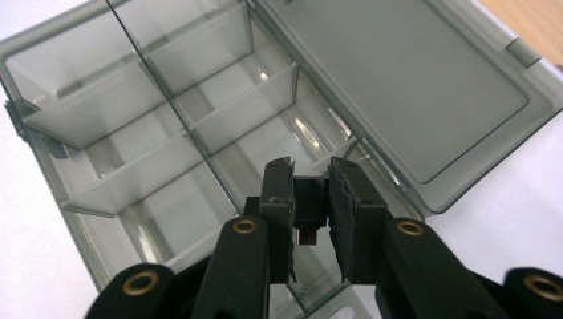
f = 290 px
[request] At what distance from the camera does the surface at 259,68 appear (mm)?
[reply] 192
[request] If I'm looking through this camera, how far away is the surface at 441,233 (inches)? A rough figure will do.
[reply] 6
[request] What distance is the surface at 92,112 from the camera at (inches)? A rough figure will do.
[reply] 6
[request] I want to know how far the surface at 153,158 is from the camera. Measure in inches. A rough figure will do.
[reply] 5
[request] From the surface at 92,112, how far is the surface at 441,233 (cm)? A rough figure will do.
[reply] 20
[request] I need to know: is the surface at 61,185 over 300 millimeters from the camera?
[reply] no
